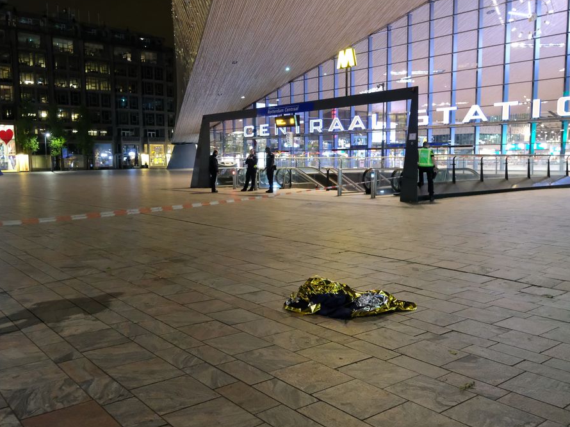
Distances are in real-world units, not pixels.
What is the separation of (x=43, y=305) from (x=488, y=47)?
33131 millimetres

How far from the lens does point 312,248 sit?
833 cm

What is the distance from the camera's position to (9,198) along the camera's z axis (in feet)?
63.0

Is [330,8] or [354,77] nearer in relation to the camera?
[330,8]

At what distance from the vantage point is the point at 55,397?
3.23 metres

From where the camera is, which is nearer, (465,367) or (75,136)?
(465,367)

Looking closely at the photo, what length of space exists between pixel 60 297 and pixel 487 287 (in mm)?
4712

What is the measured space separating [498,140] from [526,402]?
3292 centimetres

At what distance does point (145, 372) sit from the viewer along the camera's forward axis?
359cm

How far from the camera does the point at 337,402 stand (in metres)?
3.15

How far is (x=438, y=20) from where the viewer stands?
34.9m

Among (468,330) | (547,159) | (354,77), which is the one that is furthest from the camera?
(354,77)

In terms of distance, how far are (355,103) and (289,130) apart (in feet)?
40.8

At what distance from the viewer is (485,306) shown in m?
5.14

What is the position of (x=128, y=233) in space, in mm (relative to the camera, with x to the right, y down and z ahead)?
(-3036, 398, 9954)

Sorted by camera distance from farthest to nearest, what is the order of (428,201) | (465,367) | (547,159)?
(547,159) > (428,201) > (465,367)

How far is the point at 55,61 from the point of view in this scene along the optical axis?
7478cm

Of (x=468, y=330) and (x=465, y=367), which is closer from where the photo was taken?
(x=465, y=367)

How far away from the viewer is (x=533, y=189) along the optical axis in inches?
813

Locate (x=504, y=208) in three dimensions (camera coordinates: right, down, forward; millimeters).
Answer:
(5893, -133, 14095)

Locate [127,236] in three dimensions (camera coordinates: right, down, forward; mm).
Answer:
(-2953, 433, 9643)

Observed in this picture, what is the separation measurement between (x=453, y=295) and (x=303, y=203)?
427 inches

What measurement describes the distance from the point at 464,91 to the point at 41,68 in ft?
203
